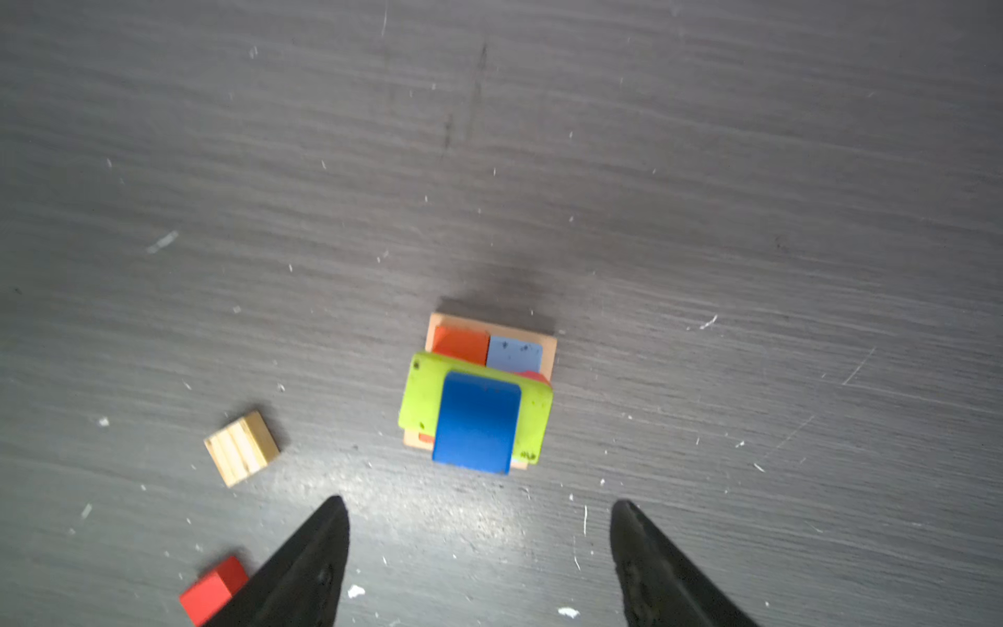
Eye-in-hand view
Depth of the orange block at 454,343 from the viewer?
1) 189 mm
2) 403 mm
1
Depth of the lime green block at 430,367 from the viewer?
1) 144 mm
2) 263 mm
1
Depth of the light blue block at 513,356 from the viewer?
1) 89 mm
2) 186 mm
2
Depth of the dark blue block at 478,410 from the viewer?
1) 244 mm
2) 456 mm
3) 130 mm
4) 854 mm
3
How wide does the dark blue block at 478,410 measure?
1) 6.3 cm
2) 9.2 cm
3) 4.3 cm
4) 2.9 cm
4
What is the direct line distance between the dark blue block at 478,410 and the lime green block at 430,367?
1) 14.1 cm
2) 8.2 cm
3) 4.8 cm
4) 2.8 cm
4
